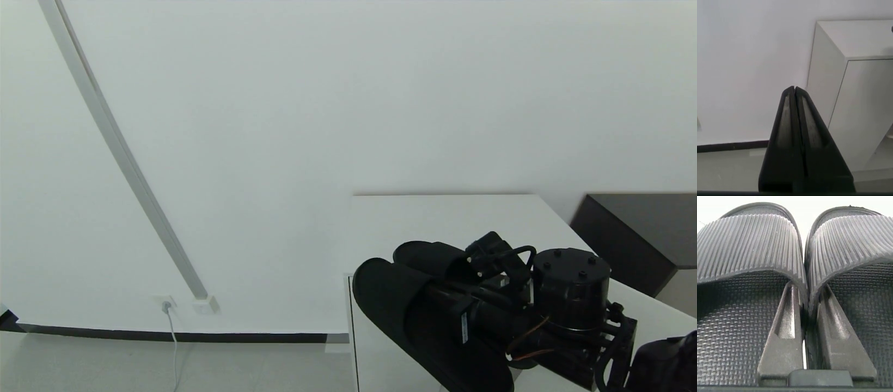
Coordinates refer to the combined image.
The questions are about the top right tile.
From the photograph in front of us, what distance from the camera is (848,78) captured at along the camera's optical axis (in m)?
0.48

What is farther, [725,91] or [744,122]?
[744,122]

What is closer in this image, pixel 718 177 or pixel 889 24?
pixel 889 24

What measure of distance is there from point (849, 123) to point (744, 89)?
0.47 meters

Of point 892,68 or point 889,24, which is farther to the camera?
point 889,24

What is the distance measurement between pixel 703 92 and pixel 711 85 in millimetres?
57

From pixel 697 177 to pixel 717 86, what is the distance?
565mm

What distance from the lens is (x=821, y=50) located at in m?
0.61

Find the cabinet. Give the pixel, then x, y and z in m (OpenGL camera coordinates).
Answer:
(830, 92), at (0.108, 0.016, -0.566)

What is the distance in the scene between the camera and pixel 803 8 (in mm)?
628

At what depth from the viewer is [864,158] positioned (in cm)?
84.9

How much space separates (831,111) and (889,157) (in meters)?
0.65

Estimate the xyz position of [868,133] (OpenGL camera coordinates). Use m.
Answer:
(0.275, -0.133, -0.694)

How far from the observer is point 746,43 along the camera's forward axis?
0.66 m

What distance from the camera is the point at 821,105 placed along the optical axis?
2.149ft

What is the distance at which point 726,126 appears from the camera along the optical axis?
930 mm

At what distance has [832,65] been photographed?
0.54 meters

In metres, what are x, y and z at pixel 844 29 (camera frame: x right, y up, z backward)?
(0.160, 0.226, -0.599)
